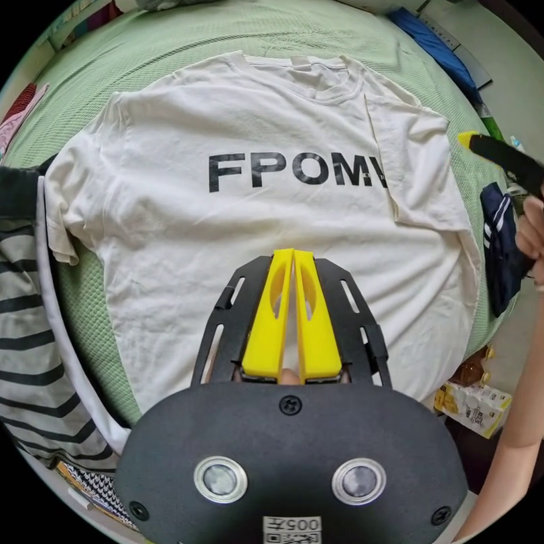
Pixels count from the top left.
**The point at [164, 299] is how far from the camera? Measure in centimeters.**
17.7 centimeters, roughly.

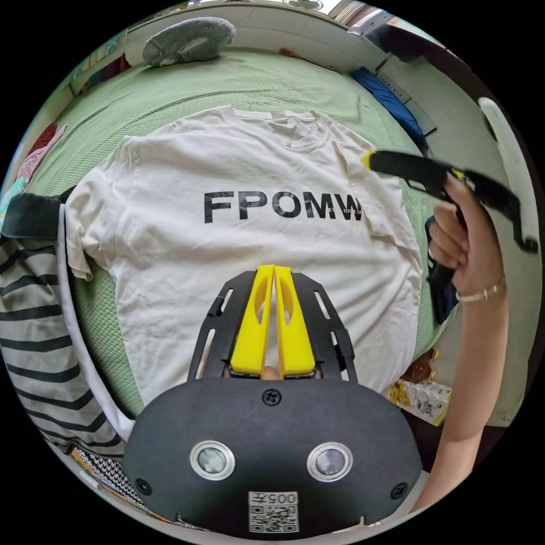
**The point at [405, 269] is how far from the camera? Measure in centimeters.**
27.0 centimeters, roughly.

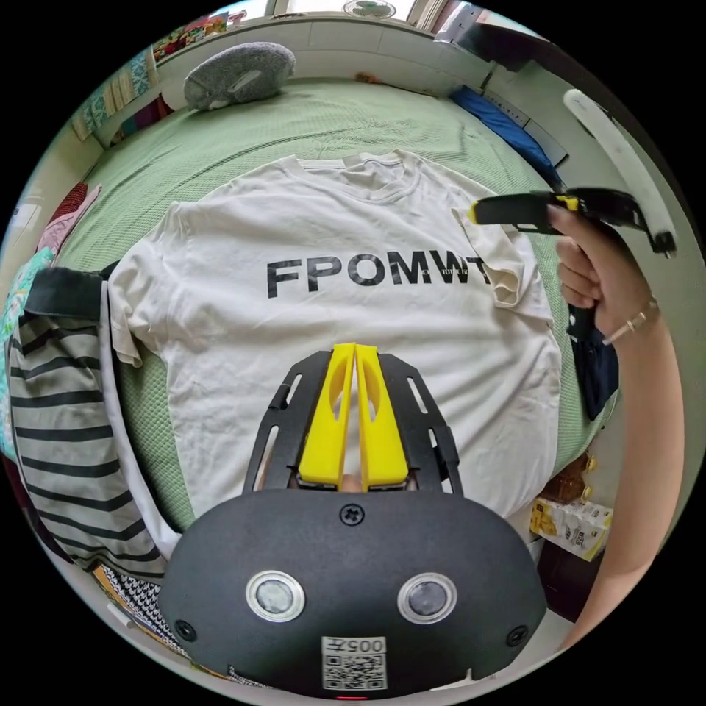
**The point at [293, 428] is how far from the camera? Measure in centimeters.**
7.6 centimeters, roughly.

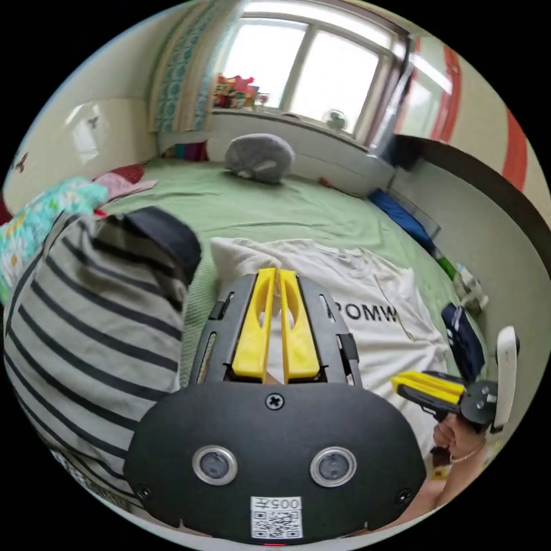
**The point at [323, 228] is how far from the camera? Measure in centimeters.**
59.3 centimeters, roughly.

